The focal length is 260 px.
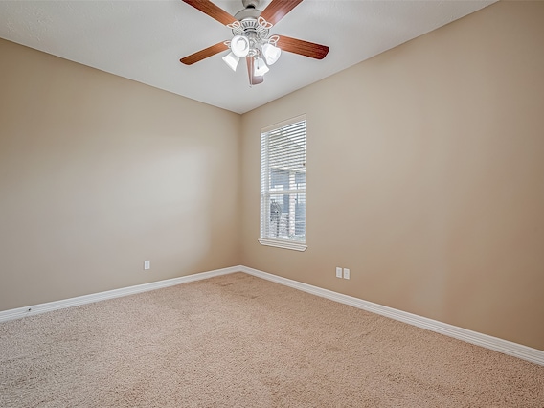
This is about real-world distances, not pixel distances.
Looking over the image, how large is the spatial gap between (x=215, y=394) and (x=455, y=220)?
2282mm

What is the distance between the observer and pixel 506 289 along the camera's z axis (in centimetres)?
206

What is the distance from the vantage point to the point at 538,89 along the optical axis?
1930 mm

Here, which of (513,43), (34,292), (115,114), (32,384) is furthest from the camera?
(115,114)

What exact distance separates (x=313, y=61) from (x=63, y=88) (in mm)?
2759

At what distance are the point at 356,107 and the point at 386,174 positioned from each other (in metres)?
0.86

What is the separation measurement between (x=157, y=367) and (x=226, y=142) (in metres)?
3.39

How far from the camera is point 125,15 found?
7.21 feet

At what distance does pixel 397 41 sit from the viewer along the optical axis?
2.60 m

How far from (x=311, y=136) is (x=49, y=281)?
3.43 m

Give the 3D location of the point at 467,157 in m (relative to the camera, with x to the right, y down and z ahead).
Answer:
(1.64, -0.39, 2.24)

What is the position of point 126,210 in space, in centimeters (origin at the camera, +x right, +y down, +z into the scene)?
(-185, 8, 332)

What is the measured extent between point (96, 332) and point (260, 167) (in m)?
2.97

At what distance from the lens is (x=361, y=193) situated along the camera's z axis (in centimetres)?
297

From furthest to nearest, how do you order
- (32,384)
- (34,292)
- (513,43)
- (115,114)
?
1. (115,114)
2. (34,292)
3. (513,43)
4. (32,384)

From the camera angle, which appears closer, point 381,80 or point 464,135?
point 464,135

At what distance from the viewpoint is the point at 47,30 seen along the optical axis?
2.38 meters

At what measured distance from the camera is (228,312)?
9.19 ft

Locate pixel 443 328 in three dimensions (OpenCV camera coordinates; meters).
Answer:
(1.51, 1.10, 2.35)

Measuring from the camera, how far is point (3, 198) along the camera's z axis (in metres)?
2.53

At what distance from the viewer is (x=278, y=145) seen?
4.05m

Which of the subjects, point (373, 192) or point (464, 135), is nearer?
point (464, 135)

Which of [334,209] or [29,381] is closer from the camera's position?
[29,381]
